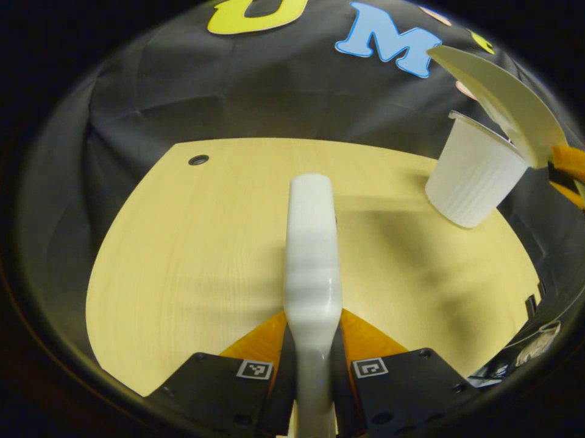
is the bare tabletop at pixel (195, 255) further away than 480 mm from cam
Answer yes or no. no
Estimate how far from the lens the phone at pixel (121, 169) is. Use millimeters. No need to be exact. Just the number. not found
